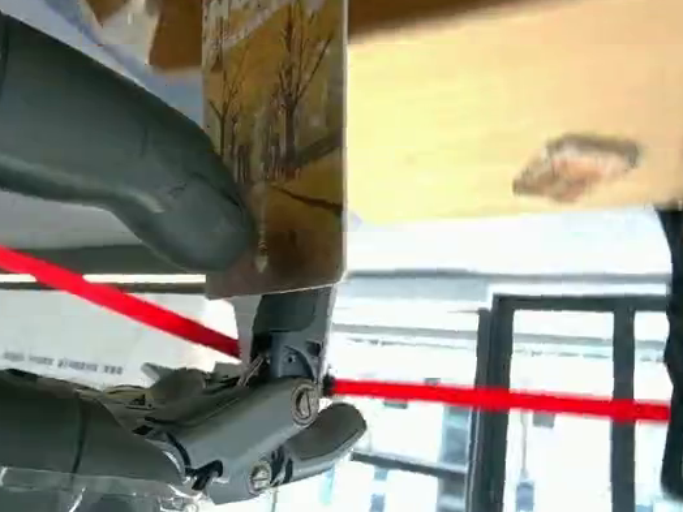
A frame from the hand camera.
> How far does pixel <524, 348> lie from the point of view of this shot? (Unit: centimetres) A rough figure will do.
I'd say 381 centimetres.
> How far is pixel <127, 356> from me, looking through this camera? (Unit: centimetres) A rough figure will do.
Somewhere near 369 centimetres.
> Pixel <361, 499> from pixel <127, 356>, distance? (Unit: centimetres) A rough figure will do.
It's about 194 centimetres.
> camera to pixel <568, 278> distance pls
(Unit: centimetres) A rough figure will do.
Its depth is about 349 centimetres.
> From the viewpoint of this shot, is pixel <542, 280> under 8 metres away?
Yep
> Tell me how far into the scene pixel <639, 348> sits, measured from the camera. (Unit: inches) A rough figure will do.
About 140 inches from the camera.
